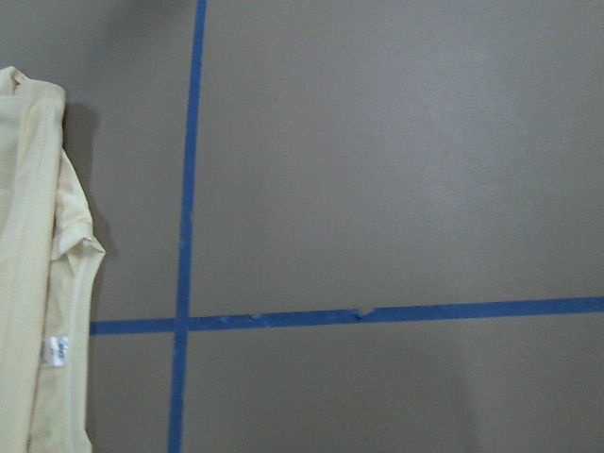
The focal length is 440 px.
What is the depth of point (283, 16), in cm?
40.6
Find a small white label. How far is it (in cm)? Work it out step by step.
Pixel: (53, 356)
Opposite edges: (54, 336), (54, 366)
Apparent size = 366 - 336 = 30 px
True size ≈ 2.1 cm
Depth = focal length * true size / apparent size = 440 * 2.1 / 30 = 30.8 cm
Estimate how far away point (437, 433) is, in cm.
26.8
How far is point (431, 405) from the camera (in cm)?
27.4
